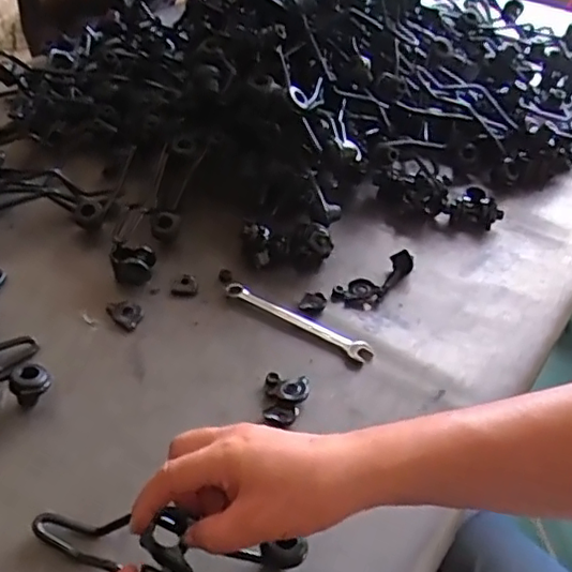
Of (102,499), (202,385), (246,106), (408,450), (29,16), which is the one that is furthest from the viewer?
(29,16)

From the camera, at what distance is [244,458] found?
38.2cm

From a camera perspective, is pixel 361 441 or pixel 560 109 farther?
pixel 560 109

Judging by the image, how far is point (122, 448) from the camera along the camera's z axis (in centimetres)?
52.1

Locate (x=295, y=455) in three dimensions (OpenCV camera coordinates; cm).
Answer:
(0.5, 10.4, 38.3)

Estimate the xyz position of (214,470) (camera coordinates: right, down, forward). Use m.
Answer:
(-0.044, 0.115, 0.388)

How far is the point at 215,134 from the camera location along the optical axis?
747mm

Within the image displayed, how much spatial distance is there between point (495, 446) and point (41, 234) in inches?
21.75

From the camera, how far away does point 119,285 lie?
66.2 centimetres

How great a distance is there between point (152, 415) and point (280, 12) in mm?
532

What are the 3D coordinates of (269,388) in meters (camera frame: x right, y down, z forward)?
(-0.015, 0.094, 0.575)

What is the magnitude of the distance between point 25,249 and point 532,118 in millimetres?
692

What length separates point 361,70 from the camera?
2.430 ft

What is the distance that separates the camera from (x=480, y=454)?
39.2cm

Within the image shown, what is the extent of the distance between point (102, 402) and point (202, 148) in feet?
1.15

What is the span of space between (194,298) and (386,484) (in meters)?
0.34

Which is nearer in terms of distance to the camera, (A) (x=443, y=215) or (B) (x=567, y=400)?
(B) (x=567, y=400)

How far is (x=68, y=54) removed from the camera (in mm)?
933

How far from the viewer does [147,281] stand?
667 mm

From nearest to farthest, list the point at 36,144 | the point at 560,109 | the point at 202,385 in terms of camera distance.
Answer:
the point at 202,385 → the point at 36,144 → the point at 560,109

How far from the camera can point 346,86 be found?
0.77 metres

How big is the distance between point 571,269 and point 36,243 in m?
0.61

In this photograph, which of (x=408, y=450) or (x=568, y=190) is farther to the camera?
(x=568, y=190)
